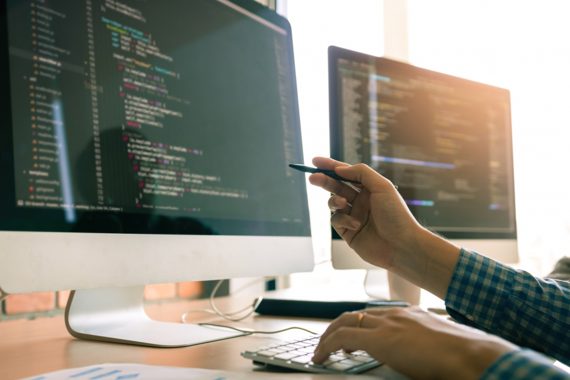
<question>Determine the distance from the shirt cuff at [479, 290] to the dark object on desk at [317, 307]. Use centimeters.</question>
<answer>approximately 25.1 centimeters</answer>
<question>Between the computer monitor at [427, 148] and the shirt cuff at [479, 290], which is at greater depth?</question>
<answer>the computer monitor</answer>
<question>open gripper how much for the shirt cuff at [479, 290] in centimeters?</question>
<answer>approximately 9.9 centimeters</answer>
